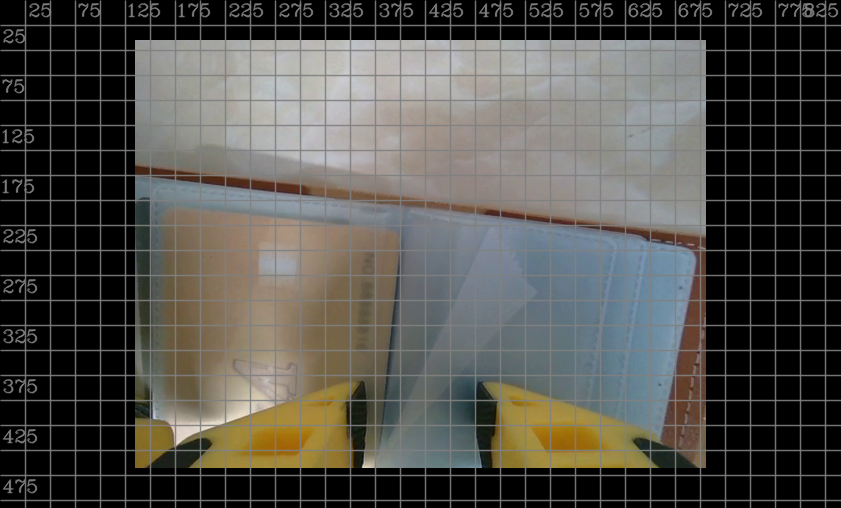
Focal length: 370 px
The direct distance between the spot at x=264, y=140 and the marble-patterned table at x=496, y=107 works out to 59 millimetres.
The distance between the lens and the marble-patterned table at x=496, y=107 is 88 millimetres.
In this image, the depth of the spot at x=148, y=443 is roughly 74 millimetres.
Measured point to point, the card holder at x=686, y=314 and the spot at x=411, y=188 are 69 millimetres apart.
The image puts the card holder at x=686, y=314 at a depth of 81 millimetres.
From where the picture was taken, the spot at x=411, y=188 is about 92 millimetres away.
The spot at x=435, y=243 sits 90 millimetres from the camera.
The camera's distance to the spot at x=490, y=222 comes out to 88 millimetres.
